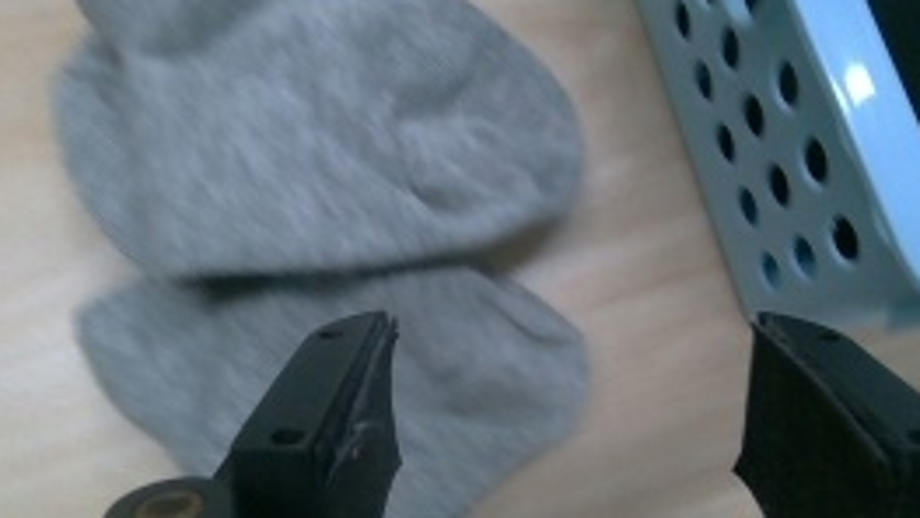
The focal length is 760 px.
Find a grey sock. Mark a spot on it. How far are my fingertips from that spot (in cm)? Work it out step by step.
Where the fingertips would meet: pixel (561, 373), depth ~ 11.4 cm
Grey sock: pixel (313, 124), depth ~ 16.1 cm
Ahead = object depth - fingertip depth = 16.1 - 11.4 = 4.7 cm
Right of the fingertips ~ -4.9 cm
Down from the fingertips ~ -4.9 cm
Total distance = sqrt(ahead**2 + right**2 + down**2) = sqrt(4.7**2 + (-4.9)**2 + (-4.9)**2) = 8.4 cm
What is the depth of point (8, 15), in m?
0.174
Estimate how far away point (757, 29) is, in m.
0.140
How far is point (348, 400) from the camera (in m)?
0.083
